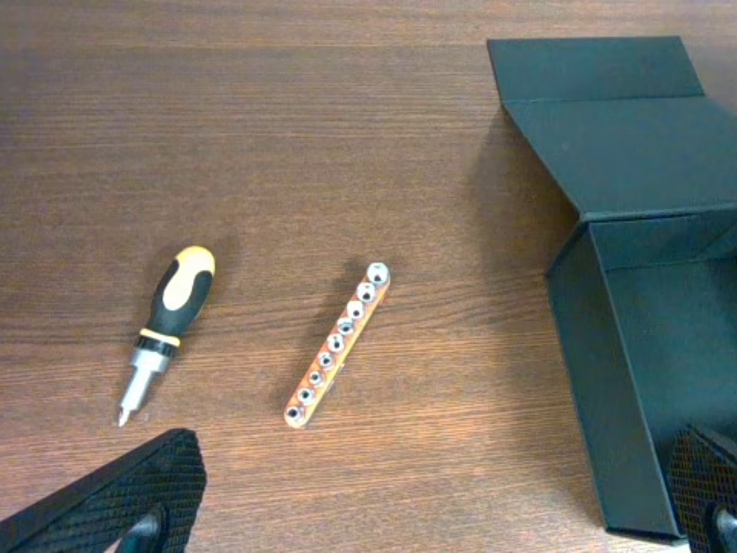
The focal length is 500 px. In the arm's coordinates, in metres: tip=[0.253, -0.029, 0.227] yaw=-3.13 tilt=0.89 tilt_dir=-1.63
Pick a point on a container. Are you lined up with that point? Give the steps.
Container: pixel (670, 146)
Spot straight below the gripper: (402, 488)
Offset right in the picture ≈ 0.195 m
Offset up in the picture ≈ 0.245 m
Picture right, in the arm's axes = (cos(yaw), sin(yaw)) = (cos(-3.13), sin(-3.13)) = (-1.000, -0.012)
Picture up, in the arm's axes = (-sin(yaw), cos(yaw)) = (0.012, -1.000)
Move = offset right × picture right + offset up × picture up = 0.195 × (-1.000, -0.012) + 0.245 × (0.012, -1.000) = (-0.192, -0.247) m
New position = tip + move = (0.253, -0.029) + (-0.192, -0.247) = (0.061, -0.276) m
Length of the move = √((-0.192)² + (-0.247)²) = 0.313 m
Lined up (within 0.02 m)? 0.313 ≥ 0.02, so no
